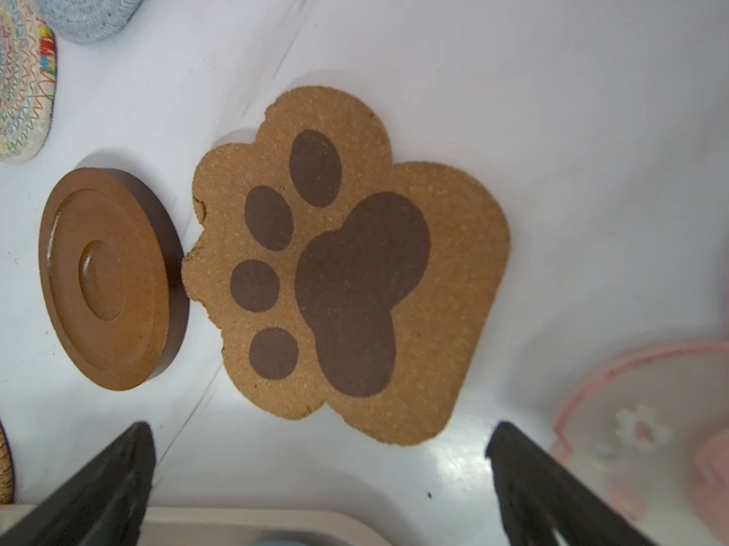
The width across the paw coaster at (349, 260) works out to 116 millimetres.
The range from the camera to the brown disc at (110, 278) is 175 millimetres.
